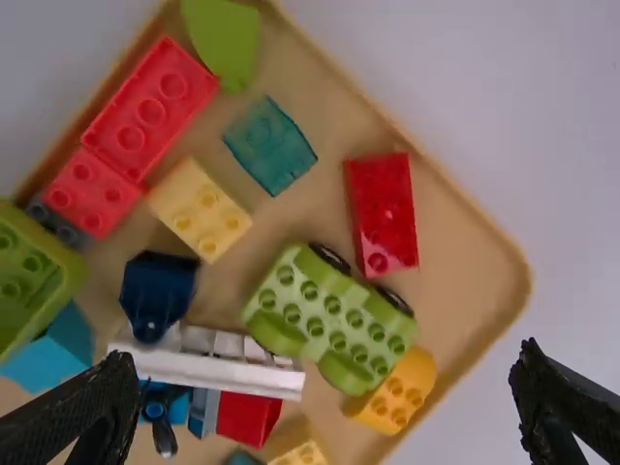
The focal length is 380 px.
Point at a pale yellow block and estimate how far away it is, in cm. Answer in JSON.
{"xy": [201, 209], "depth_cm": 18.8}
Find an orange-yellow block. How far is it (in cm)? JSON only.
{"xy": [396, 392], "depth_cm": 23.3}
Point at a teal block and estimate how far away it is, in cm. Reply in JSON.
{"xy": [269, 145], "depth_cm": 18.8}
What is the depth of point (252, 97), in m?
0.199
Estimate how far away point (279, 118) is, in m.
0.186
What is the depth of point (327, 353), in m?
0.213
